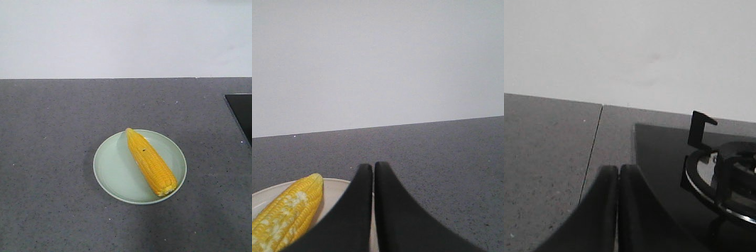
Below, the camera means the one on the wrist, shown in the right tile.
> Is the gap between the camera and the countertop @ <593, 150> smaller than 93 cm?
Yes.
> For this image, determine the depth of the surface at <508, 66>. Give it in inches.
25.6 in.
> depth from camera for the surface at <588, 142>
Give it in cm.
50.2 cm.
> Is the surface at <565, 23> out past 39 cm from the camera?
Yes.
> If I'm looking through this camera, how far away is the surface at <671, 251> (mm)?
71 mm.
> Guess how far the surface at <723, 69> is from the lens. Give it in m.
0.658 m.
